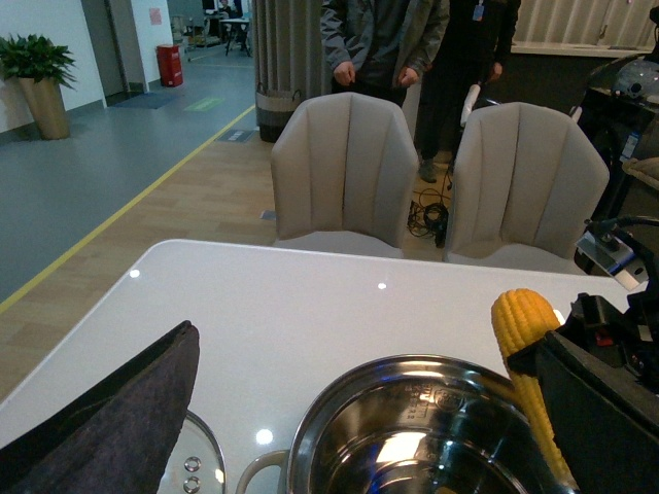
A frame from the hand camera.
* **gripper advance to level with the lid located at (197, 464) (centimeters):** 18.9
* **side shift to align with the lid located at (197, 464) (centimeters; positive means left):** 15.0
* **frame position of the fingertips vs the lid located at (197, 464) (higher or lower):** higher
